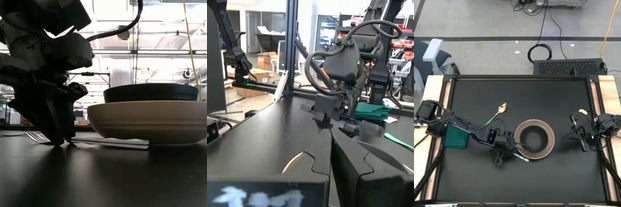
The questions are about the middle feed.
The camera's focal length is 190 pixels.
Input: Checking: how far is point (273, 30) from my camera right now?
A. 16 ft B. 32 ft
Output: A
Input: Checking: how far is point (270, 27) from my camera right now?
A. 16 ft B. 29 ft
Output: A
Input: Checking: how far is point (236, 107) from my camera right now?
A. 9 ft B. 17 ft
Output: A
Input: Checking: how far is point (358, 66) from my camera right now (feet)? No need to be exact.
Output: 1 ft.
